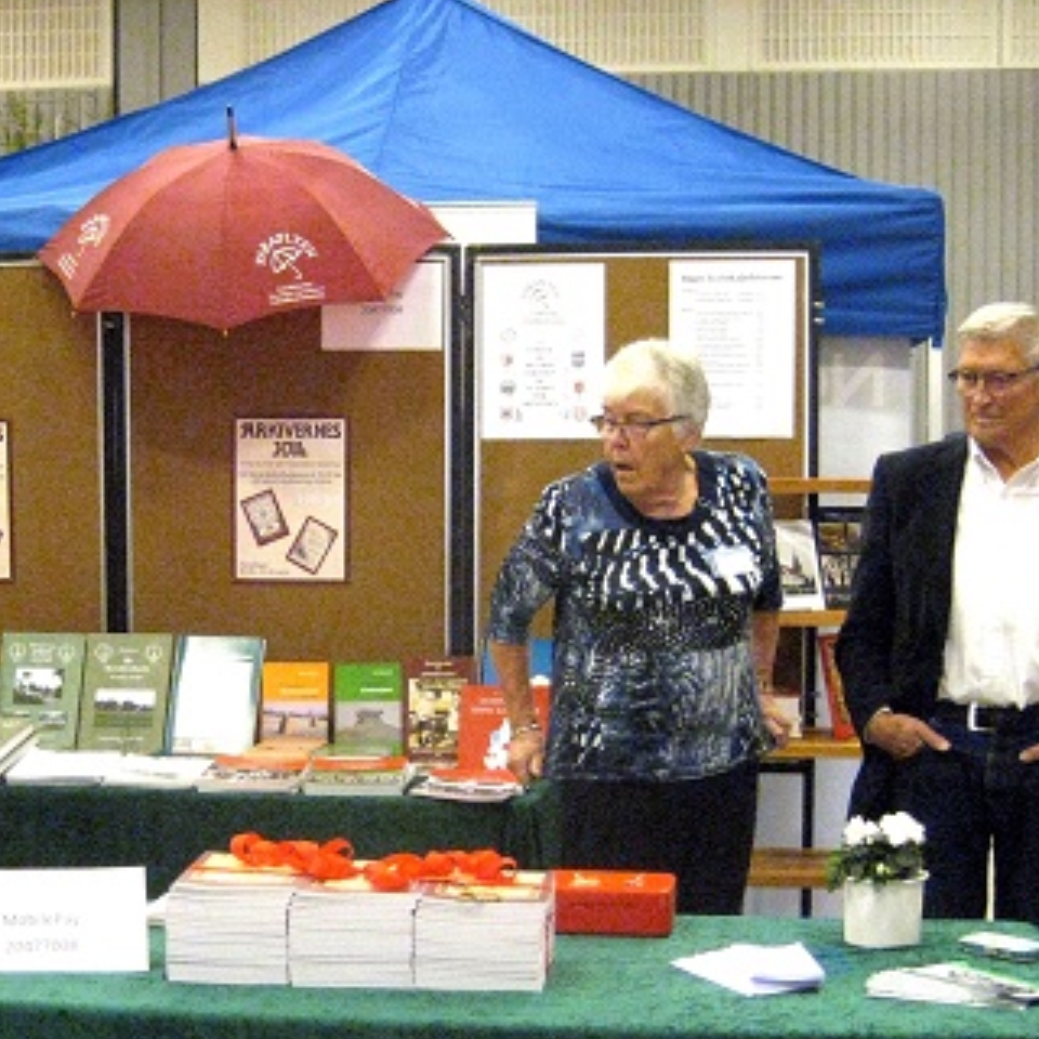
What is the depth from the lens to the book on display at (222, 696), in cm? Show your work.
Edges: (215, 635), (215, 756)
Physical size across the line of sight: about 24.6 cm
Size in the image = 756 - 635 = 121 px
Focal length: about 2150 px
Distance = focal length * physical size / size in the image = 2150 * 24.6 / 121 = 437.1 cm
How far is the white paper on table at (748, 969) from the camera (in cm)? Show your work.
Edges: (674, 966), (820, 965)
Physical size across the line of sight: about 17.5 cm
Size in the image = sqrt((820 - 674)^2 + (966 - 965)^2) = 146 px
Distance = focal length * physical size / size in the image = 2150 * 17.5 / 146 = 257.7 cm
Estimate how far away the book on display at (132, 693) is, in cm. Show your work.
Edges: (125, 633), (125, 753)
Physical size across the line of sight: about 24.5 cm
Size in the image = 753 - 633 = 120 px
Distance = focal length * physical size / size in the image = 2150 * 24.5 / 120 = 439.0 cm
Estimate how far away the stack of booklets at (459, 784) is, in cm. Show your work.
Edges: (411, 785), (524, 788)
Physical size across the line of sight: about 20.2 cm
Size in the image = sqrt((524 - 411)^2 + (788 - 785)^2) = 113 px
Distance = focal length * physical size / size in the image = 2150 * 20.2 / 113 = 384.3 cm
